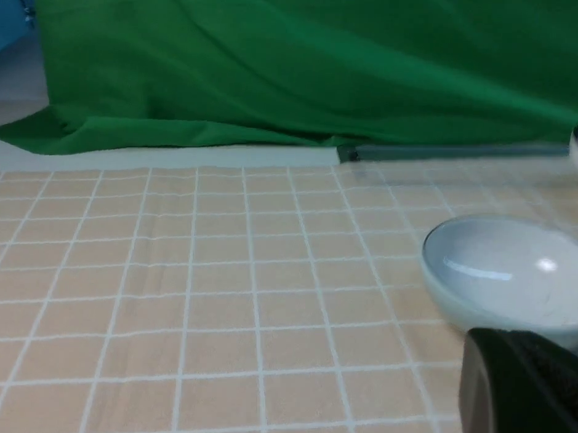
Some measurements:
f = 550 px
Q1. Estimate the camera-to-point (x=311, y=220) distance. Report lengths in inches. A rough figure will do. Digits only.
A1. 20

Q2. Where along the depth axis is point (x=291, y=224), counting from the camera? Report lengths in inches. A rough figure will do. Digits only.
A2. 20

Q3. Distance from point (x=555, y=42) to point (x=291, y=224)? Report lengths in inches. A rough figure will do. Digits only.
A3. 15

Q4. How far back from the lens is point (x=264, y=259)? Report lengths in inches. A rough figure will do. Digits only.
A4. 18

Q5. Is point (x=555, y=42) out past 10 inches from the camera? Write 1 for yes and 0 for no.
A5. 1

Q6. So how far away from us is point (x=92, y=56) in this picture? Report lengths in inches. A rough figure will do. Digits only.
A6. 24

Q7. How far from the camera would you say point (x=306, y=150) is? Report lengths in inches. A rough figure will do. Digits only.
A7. 25

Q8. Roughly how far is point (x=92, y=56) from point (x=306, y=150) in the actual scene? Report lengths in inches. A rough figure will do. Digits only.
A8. 10

